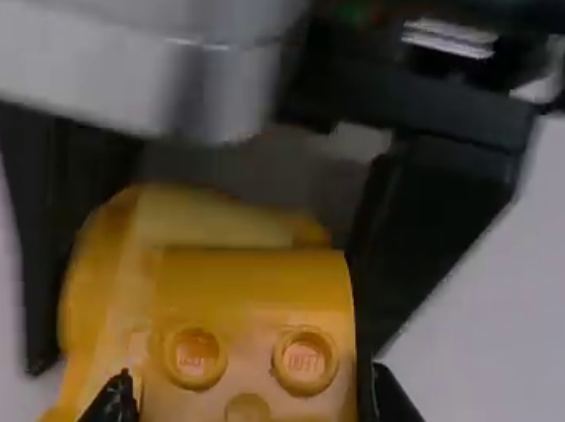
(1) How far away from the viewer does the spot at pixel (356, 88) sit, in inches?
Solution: 4
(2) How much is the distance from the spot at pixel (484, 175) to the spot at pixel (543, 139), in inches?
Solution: 3
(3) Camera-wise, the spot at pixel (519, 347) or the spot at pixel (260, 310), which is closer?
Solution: spot at pixel (260, 310)
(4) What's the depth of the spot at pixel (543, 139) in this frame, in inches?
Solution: 7
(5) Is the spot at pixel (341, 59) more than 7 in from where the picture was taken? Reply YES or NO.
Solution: NO
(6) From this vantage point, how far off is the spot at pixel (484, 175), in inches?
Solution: 4
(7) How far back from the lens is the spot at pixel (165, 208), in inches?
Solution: 5
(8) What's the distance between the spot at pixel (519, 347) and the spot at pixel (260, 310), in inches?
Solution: 4
